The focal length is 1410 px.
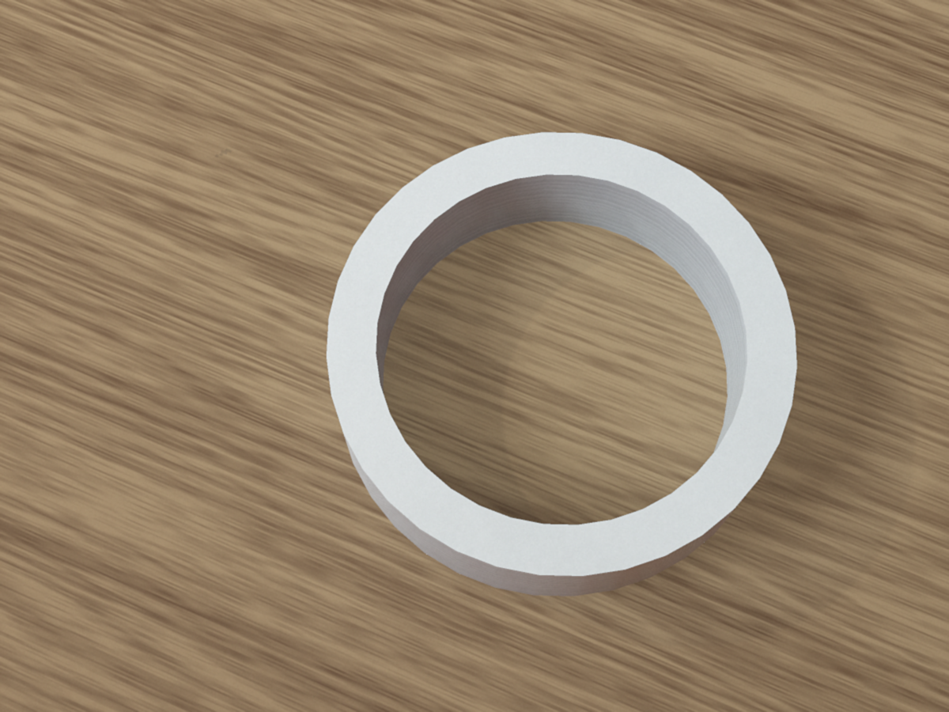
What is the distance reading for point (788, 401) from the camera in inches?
11.18

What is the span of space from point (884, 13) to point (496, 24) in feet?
0.31

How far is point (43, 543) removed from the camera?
0.30 meters

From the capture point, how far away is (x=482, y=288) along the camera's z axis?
0.32 meters

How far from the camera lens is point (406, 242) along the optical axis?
0.969 ft

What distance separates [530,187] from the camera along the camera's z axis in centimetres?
30.5

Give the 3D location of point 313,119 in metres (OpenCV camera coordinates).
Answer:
(-0.038, -0.056, 0.332)

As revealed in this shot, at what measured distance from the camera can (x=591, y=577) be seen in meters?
0.28

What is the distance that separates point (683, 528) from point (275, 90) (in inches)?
5.64

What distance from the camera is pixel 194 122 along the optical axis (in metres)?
0.33

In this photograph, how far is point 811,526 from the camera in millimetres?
300

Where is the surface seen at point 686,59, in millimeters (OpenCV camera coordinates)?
(51, -71, 337)

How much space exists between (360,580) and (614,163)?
0.340 ft

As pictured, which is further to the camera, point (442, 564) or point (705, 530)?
point (442, 564)

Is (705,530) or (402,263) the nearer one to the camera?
(705,530)

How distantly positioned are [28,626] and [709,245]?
163 mm

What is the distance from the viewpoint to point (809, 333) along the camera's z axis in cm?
31.4

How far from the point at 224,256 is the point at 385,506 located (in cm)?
7.3

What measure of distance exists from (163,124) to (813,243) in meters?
0.15

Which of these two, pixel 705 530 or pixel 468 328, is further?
pixel 468 328

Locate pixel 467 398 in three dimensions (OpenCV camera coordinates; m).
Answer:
(-0.001, 0.009, 0.309)
